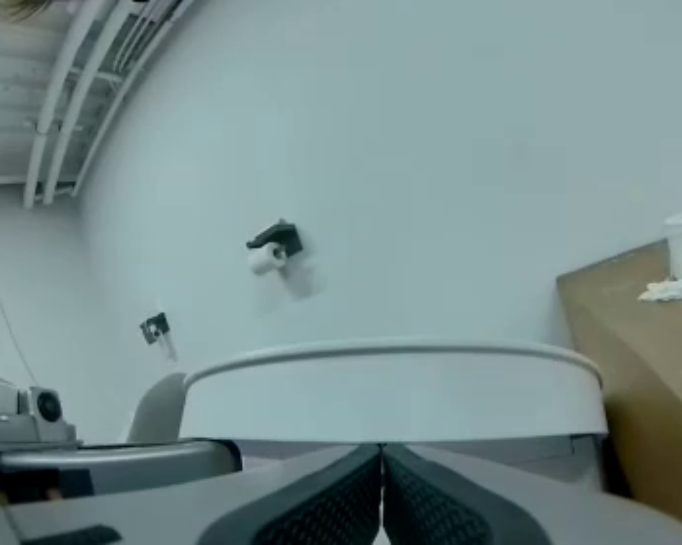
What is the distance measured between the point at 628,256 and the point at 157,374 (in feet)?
8.11

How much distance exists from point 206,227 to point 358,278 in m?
0.80

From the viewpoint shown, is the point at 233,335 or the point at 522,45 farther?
the point at 233,335

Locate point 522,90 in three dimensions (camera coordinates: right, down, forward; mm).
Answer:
(460, -494, 630)

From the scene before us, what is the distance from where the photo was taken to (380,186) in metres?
0.87

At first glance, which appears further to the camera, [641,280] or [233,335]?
[233,335]

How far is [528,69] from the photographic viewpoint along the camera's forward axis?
0.61 metres

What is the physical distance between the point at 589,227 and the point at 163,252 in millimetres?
1864

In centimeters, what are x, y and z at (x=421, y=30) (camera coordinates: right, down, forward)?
(21.5, -73.5, 73.8)

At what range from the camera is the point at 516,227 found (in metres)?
0.69

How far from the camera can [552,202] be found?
24.97 inches

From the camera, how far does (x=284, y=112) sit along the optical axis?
1.02 meters

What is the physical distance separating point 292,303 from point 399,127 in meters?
0.71

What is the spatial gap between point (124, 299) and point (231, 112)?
5.272 ft

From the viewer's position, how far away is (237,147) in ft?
3.78

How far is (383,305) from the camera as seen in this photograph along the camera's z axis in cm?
91.7

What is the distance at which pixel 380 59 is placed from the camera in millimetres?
816

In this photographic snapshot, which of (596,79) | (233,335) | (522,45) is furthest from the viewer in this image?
(233,335)

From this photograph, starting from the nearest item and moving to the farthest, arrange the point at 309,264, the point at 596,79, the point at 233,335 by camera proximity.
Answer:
the point at 596,79
the point at 309,264
the point at 233,335

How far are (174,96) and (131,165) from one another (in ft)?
1.88

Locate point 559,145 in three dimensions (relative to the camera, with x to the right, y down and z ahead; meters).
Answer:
(0.544, -0.339, 0.604)

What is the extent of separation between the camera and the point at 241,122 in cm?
112.8

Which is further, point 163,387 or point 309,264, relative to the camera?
point 309,264
